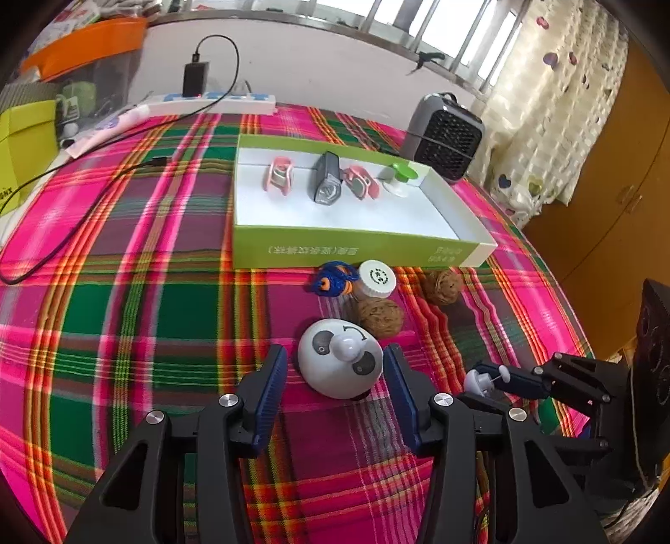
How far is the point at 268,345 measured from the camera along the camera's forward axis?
13.4 cm

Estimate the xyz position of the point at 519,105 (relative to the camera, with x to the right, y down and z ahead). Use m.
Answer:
(0.545, -0.531, 0.475)

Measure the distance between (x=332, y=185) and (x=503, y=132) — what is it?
0.726 metres

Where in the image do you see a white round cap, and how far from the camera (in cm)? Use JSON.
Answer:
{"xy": [377, 278], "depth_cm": 16.3}

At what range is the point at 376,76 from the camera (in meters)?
0.474

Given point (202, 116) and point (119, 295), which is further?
point (202, 116)

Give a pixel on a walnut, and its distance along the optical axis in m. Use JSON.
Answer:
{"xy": [379, 316], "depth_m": 0.141}

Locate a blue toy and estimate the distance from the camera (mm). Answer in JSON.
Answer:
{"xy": [333, 285], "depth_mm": 153}

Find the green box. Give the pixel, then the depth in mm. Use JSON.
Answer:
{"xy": [356, 251], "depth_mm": 171}

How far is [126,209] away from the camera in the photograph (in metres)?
0.157

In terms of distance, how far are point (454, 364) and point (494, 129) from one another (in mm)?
766

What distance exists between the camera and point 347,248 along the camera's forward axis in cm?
16.5

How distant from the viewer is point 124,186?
0.562 ft

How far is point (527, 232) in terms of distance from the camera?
2.850ft

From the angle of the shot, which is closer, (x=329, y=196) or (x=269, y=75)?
(x=329, y=196)

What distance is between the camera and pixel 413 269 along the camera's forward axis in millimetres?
207

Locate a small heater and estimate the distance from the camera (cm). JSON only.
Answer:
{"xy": [448, 138], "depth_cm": 29.9}

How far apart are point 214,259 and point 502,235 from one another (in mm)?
387

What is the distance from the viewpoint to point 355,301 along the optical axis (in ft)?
0.558

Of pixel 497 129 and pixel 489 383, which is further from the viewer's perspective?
pixel 497 129

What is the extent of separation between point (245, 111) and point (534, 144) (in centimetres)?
79.2

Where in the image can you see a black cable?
(84,218)

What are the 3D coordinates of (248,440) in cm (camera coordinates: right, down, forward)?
(-2.6, 4.7, 6.4)
